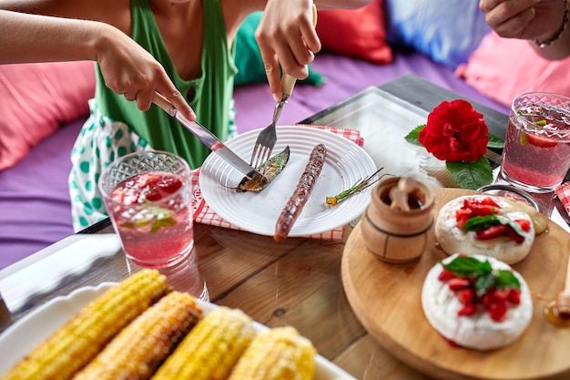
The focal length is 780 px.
excess range of the silver knife at (x=209, y=139) relative to the white cheese round at (x=477, y=322):
9 in
viewer distance to the silver fork at (x=269, y=129):
42 in
measured depth of the point at (x=90, y=45):
39 in
the point at (x=457, y=125) distance from viewpoint:
41 in
distance camera to the point at (x=45, y=28):
40 in
est. distance the silver knife at (x=209, y=139) to the white cheese round at (x=477, y=322):
16 in
the point at (x=176, y=252) camera depth:
35 in
